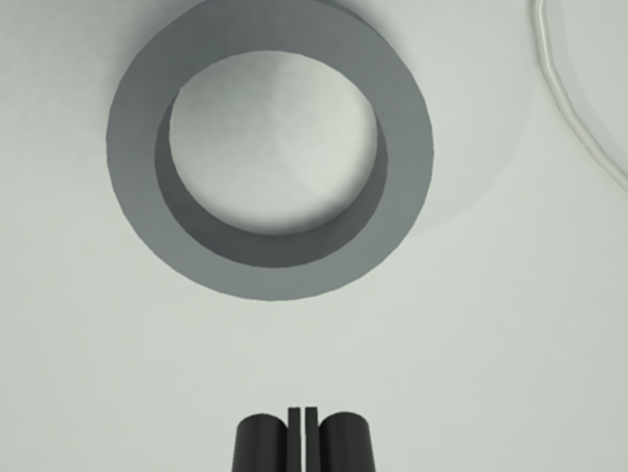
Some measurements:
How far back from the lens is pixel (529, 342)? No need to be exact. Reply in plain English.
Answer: Looks like 24 centimeters.
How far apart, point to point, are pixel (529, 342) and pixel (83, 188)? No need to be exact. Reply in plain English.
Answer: Around 21 centimeters, point to point.
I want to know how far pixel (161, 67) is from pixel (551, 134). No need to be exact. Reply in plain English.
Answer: Straight line: 14 centimeters.
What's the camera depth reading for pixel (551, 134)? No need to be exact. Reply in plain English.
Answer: Pixel (551, 134) sits about 19 centimeters away.
